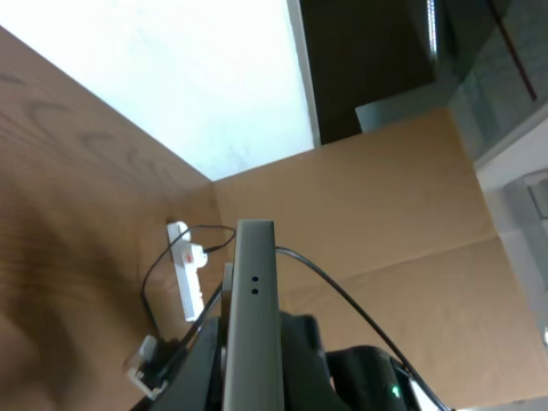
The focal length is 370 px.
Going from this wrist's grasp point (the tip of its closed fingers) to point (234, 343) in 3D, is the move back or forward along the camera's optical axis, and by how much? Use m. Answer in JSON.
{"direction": "back", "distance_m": 0.022}

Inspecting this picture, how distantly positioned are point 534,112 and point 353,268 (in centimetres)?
125.5

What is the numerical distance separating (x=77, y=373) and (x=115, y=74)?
0.447 meters

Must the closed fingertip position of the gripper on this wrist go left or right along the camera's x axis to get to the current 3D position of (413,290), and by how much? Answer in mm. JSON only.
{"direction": "right", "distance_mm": 389}

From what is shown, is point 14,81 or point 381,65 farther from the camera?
point 381,65

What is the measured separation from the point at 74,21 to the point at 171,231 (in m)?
0.429

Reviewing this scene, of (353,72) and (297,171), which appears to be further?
(297,171)

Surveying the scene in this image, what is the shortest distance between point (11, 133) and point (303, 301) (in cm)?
85.9

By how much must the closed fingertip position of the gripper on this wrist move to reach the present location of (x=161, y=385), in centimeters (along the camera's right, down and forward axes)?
(-8.6, 11.1, 19.8)

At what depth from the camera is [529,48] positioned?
97.53 inches

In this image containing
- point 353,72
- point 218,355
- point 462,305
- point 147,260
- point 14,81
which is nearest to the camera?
point 218,355

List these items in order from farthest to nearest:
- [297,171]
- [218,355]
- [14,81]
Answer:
[297,171]
[14,81]
[218,355]

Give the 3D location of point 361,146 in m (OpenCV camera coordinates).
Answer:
(0.262, -0.177, 1.131)

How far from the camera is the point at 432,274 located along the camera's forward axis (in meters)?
1.032

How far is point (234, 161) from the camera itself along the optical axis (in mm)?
1111

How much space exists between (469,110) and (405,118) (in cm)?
228.1

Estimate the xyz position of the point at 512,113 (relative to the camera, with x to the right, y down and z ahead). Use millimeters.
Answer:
(1757, -679, 2788)

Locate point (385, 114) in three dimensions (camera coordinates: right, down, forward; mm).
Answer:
(335, -274, 1134)

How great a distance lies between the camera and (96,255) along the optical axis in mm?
514

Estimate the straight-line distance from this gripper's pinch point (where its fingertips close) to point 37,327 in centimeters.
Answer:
38.8

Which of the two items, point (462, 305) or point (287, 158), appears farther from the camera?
point (287, 158)

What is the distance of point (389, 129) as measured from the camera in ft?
3.684

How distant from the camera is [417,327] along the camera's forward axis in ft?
3.335

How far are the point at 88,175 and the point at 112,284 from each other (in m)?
0.169

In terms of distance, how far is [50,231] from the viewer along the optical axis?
438 mm

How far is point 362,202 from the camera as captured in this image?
3.613 feet

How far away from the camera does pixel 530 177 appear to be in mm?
2892
